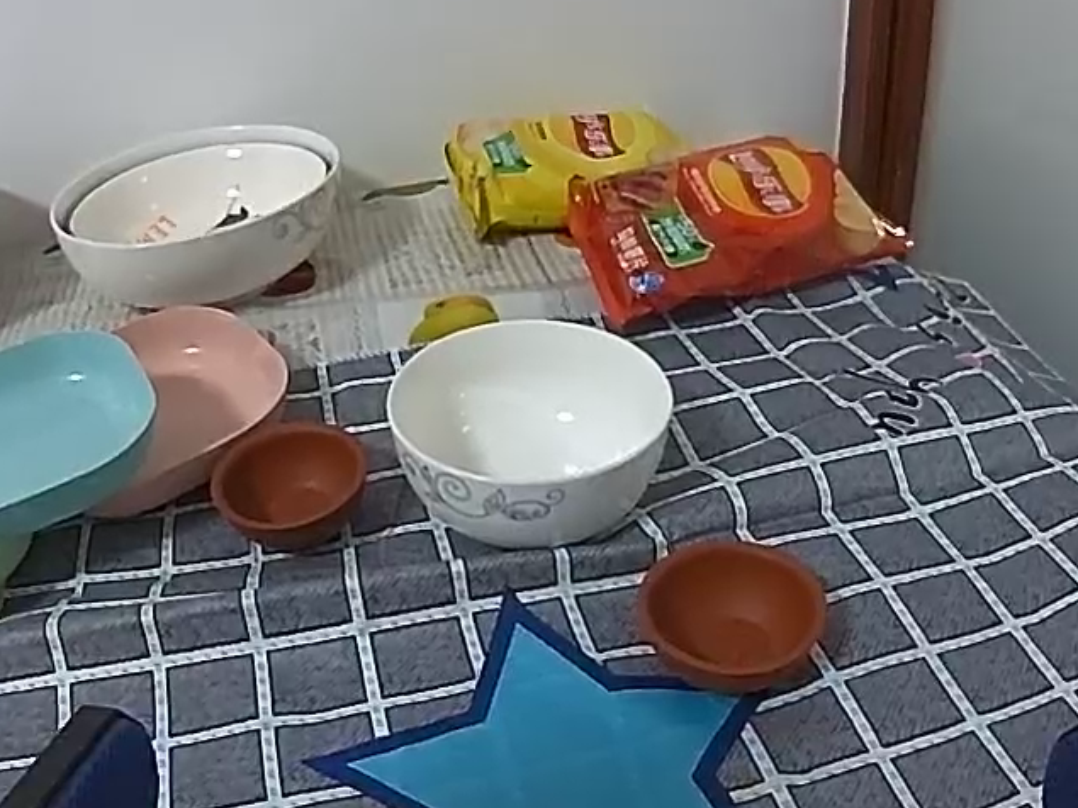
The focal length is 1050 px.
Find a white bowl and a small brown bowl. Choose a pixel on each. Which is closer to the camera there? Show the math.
White bowl: pixel (528, 433), depth ≈ 49.1 cm
Small brown bowl: pixel (735, 617), depth ≈ 41.2 cm
Depths: 41.2 < 49.1
Closer to the camera: small brown bowl
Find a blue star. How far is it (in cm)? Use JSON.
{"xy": [576, 793], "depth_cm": 35.0}
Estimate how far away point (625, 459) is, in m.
0.414
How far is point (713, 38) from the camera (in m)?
0.802
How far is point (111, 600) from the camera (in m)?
0.423
